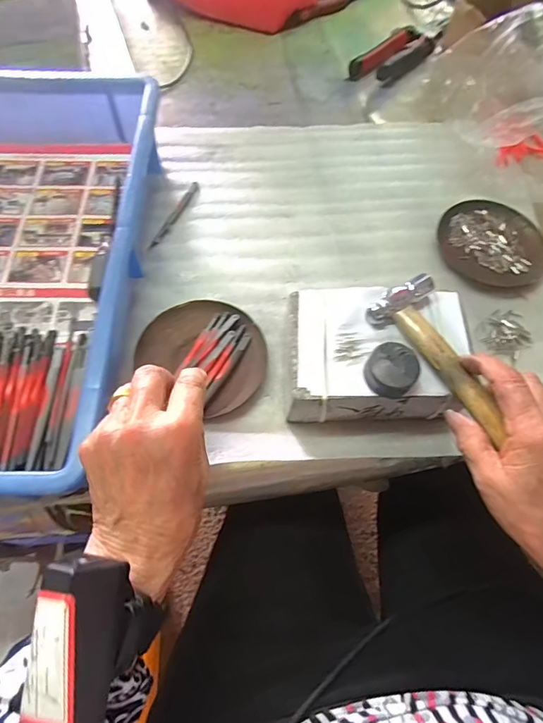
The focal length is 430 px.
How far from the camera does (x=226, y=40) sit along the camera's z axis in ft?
2.061

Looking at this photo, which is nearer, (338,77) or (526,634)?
(526,634)

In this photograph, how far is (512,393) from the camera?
27.7cm

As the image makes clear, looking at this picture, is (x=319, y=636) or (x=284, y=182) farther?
(x=284, y=182)

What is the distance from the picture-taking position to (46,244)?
1.460 feet

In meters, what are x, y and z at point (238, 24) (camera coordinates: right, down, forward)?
(-0.049, -0.502, 0.639)

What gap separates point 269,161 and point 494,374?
0.373 metres

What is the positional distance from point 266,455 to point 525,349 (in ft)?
0.903

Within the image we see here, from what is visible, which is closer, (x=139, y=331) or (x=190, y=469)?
(x=190, y=469)

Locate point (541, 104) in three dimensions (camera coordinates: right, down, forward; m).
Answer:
(0.294, -0.280, 0.469)

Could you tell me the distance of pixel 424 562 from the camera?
0.400 meters

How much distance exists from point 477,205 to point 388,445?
311mm

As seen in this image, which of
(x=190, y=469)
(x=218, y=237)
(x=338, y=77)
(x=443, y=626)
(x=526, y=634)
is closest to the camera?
(x=190, y=469)

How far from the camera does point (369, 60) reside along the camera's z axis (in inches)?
23.23

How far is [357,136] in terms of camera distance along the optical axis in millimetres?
535

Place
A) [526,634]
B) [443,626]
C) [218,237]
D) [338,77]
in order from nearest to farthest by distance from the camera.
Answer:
[526,634] < [443,626] < [218,237] < [338,77]

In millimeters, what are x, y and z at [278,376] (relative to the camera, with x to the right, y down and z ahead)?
(7, 14, 392)

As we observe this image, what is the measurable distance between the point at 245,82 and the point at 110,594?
0.627 m

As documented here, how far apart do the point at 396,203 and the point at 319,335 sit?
244 mm

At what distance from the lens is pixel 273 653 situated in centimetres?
38.4

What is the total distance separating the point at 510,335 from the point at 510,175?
232 millimetres

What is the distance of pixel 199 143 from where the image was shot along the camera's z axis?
52.9 centimetres

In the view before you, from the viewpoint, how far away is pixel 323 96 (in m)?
0.587
